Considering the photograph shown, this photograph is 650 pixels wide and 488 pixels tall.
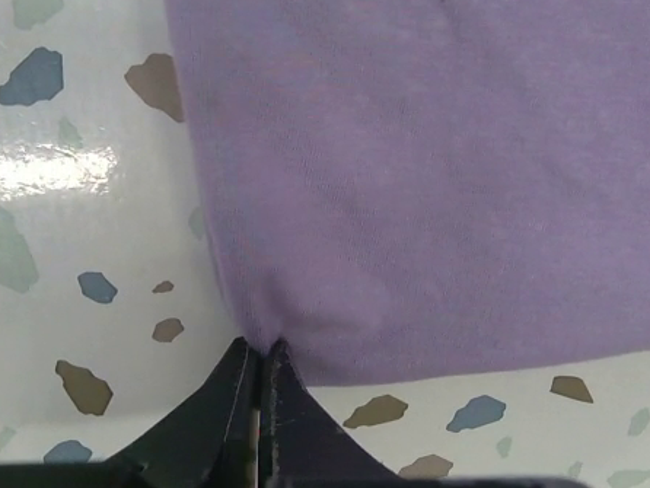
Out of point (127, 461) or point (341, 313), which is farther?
point (341, 313)

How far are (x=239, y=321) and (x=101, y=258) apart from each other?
37 millimetres

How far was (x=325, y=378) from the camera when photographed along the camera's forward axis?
0.509ft

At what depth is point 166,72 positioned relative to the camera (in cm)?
11.9

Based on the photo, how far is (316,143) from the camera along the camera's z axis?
5.03 inches

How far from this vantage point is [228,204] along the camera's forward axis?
0.130 meters

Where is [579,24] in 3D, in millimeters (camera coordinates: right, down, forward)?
(55, -48, 127)

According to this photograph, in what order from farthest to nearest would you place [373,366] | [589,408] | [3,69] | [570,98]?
1. [589,408]
2. [373,366]
3. [570,98]
4. [3,69]

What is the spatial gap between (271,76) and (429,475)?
13.0 cm

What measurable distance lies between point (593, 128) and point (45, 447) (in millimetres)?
164

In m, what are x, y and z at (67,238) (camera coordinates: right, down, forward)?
(-0.060, -0.001, 0.129)

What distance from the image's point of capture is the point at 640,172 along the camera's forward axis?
146 mm

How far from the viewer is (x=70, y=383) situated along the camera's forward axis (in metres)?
0.144

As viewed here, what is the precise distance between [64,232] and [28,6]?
0.157ft

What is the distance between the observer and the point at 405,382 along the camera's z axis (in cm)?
16.4

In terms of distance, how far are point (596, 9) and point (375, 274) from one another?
3.02 inches

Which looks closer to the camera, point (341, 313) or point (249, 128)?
point (249, 128)

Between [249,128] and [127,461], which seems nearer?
[127,461]

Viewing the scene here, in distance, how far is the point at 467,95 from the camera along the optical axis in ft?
0.425

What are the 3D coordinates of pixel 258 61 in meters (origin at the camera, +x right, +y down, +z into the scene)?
(-0.014, -0.038, 0.118)

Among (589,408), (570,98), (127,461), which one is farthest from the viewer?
(589,408)

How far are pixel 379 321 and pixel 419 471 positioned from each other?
62 millimetres

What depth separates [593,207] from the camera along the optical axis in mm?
148
